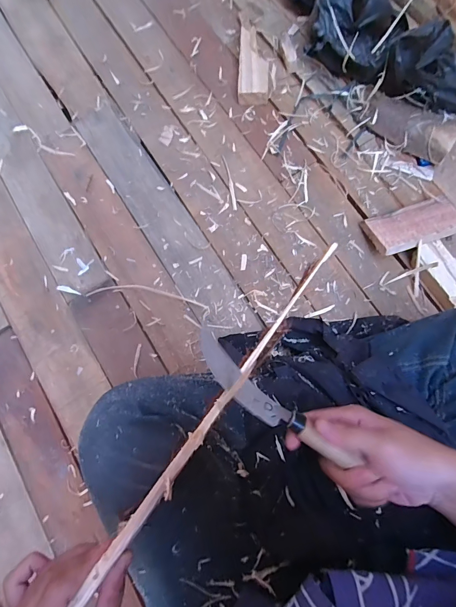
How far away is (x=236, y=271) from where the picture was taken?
2.035 ft

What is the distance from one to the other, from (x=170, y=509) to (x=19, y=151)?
2.426 ft

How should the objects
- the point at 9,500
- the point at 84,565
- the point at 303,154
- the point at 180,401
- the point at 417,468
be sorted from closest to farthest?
the point at 84,565 < the point at 417,468 < the point at 180,401 < the point at 9,500 < the point at 303,154

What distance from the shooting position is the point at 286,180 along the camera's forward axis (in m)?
0.652

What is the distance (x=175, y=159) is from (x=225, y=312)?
329mm

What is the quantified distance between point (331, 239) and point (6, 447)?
66.6 centimetres

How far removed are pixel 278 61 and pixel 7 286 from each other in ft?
2.312

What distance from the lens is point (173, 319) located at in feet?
1.997

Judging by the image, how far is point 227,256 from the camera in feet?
2.065

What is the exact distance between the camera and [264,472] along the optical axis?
34.6cm

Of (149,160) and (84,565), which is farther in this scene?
(149,160)

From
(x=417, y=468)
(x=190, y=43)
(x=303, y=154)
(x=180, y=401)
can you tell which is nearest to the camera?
(x=417, y=468)

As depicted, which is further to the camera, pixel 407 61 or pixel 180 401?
pixel 407 61

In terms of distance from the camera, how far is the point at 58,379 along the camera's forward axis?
1.969 ft

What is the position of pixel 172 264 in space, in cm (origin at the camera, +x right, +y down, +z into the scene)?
(-10.2, -7.2, 62.6)

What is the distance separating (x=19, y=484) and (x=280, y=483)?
46.0 centimetres

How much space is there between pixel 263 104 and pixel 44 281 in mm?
554

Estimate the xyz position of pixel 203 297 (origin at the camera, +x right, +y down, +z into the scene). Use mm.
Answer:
(-43, -11, 607)

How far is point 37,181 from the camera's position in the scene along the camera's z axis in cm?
68.8

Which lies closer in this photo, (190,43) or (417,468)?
(417,468)

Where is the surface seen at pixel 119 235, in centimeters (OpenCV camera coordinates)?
(-20.7, -13.0, 65.4)

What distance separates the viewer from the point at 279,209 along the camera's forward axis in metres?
0.642

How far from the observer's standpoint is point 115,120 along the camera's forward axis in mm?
713
